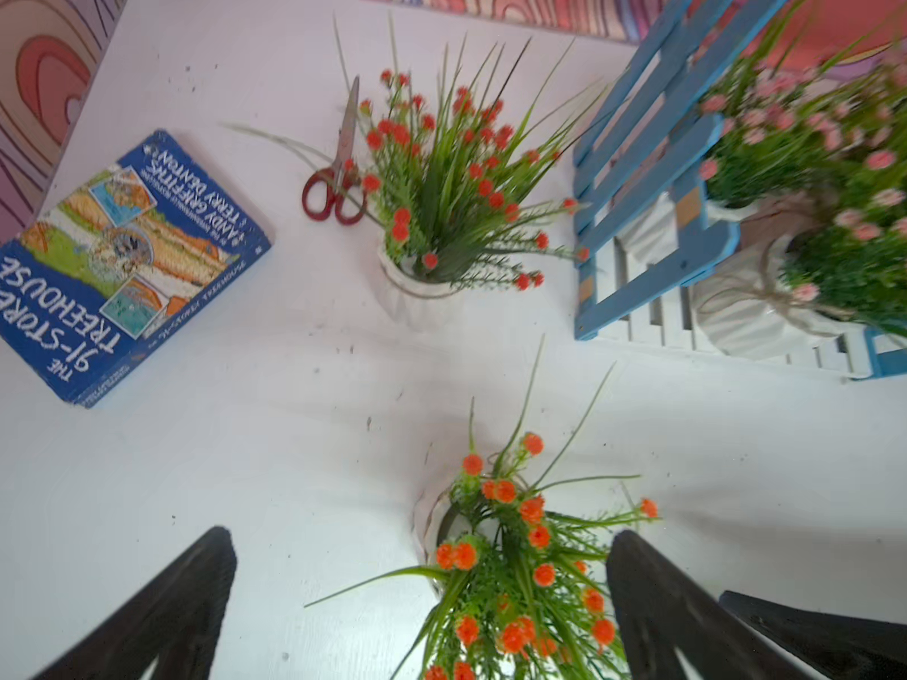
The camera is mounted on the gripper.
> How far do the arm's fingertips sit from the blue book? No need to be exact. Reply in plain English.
Close to 35 centimeters.
